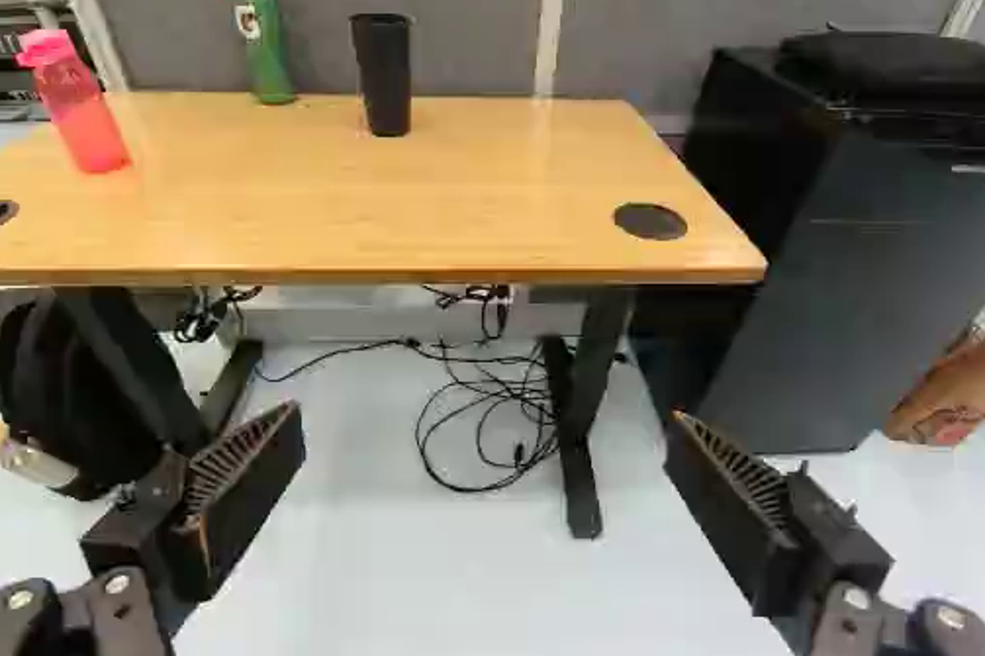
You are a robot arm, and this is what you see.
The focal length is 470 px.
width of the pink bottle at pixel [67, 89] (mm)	69
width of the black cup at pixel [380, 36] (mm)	75
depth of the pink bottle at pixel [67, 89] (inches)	22.4
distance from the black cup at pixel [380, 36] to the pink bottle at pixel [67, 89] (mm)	404
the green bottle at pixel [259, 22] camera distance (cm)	79.2
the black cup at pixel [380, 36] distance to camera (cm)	67.8
